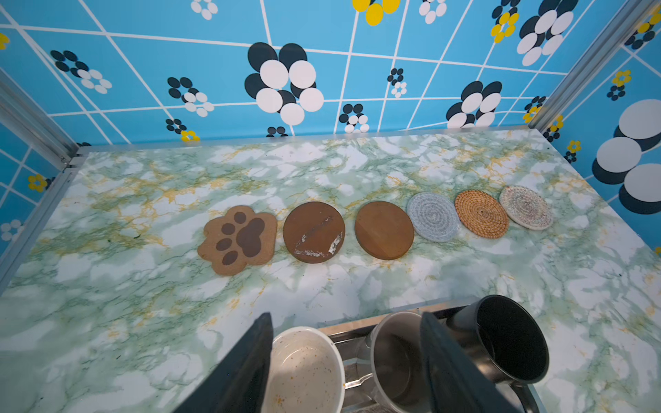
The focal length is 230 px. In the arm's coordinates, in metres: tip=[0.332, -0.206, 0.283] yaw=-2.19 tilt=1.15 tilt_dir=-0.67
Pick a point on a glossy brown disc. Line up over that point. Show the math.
Glossy brown disc: at (384, 227)
Spot straight below the gripper: (320, 372)
Error right in the image ≈ 0.107 m
Error up in the image ≈ 0.200 m
Image right, in the arm's axes = (cos(yaw), sin(yaw)) = (cos(-2.19), sin(-2.19)) = (-0.580, -0.814)
Image up, in the arm's axes = (-sin(yaw), cos(yaw)) = (0.814, -0.580)
Move = error right × image right + error up × image up = 0.107 × (-0.580, -0.814) + 0.200 × (0.814, -0.580) = (0.101, -0.203) m
Target = tip + move = (0.332, -0.206) + (0.101, -0.203) = (0.433, -0.409) m
Distance to move = √(0.101² + (-0.203)²) = 0.227 m
Lined up already (within 0.02 m)? 0.227 ≥ 0.02, so no
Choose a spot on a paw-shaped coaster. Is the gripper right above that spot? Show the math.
Paw-shaped coaster: at (239, 243)
Spot straight below the gripper: (320, 372)
Error right in the image ≈ -0.143 m
Error up in the image ≈ 0.165 m
Image right, in the arm's axes = (cos(yaw), sin(yaw)) = (cos(-2.19), sin(-2.19)) = (-0.580, -0.814)
Image up, in the arm's axes = (-sin(yaw), cos(yaw)) = (0.814, -0.580)
Move = error right × image right + error up × image up = -0.143 × (-0.580, -0.814) + 0.165 × (0.814, -0.580) = (0.217, 0.021) m
Target = tip + move = (0.332, -0.206) + (0.217, 0.021) = (0.549, -0.185) m
Distance to move = √(0.217² + 0.021²) = 0.218 m
Lined up (within 0.02 m)? 0.218 ≥ 0.02, so no
